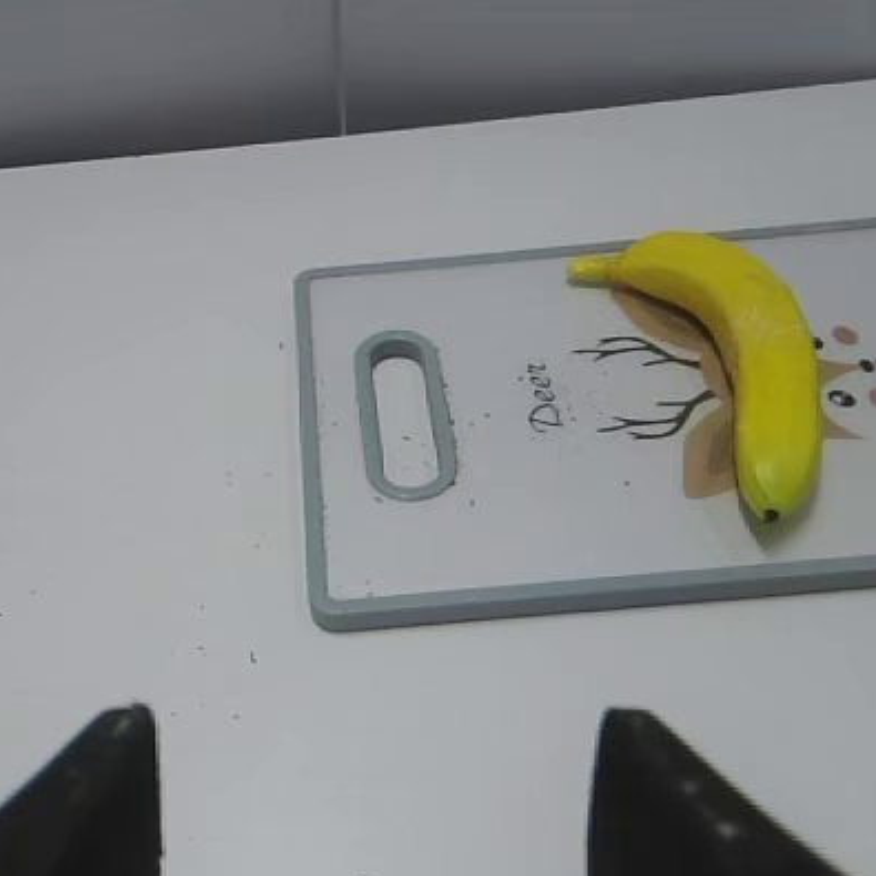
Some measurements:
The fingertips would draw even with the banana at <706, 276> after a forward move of 40.4 centimetres.
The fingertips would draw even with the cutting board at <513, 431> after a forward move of 36.2 centimetres.
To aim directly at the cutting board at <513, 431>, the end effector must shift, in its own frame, down.
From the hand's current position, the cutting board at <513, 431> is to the right.
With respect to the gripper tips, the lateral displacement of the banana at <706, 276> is 15.8 centimetres right.
